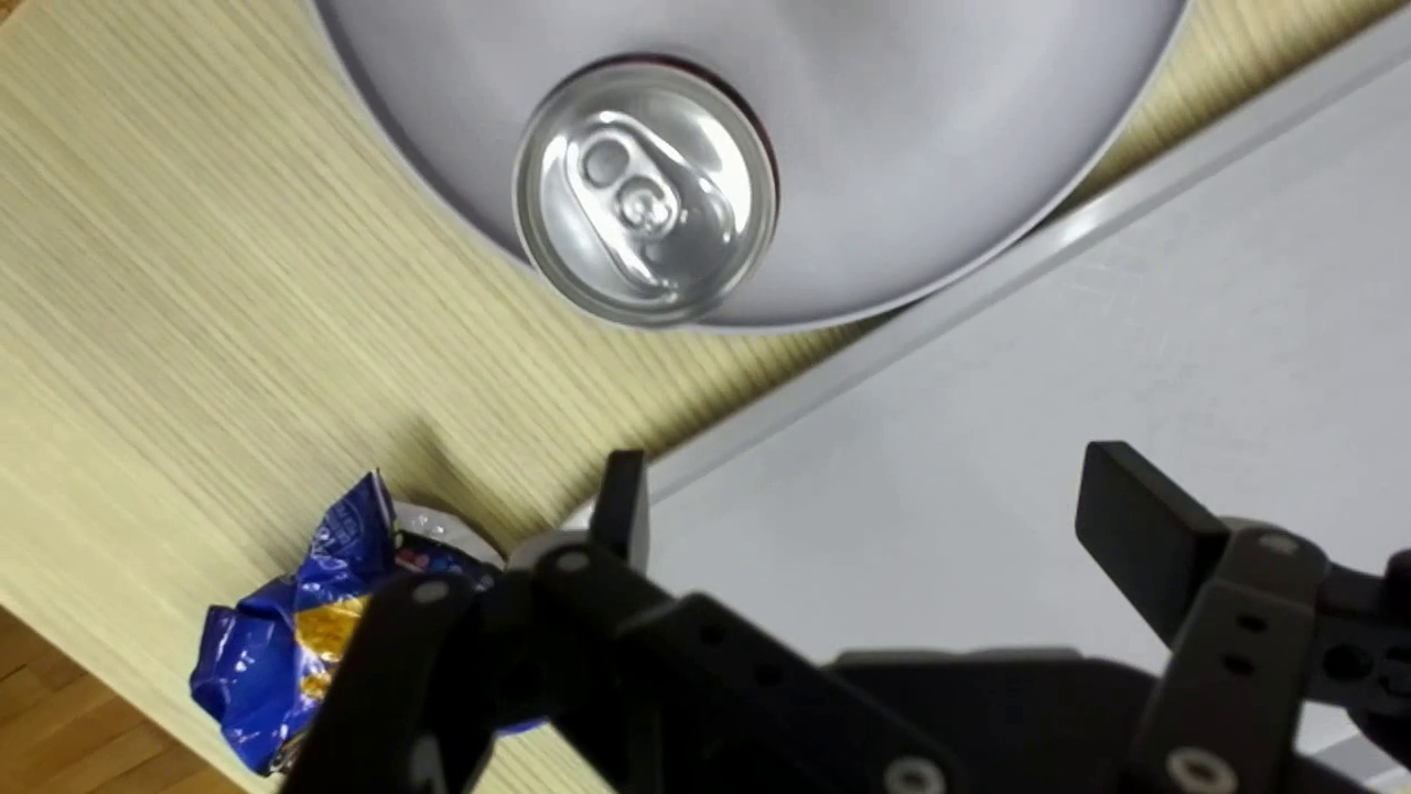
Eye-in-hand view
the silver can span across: 54 millimetres
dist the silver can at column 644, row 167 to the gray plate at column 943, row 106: 135 millimetres
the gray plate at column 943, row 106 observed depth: 256 millimetres
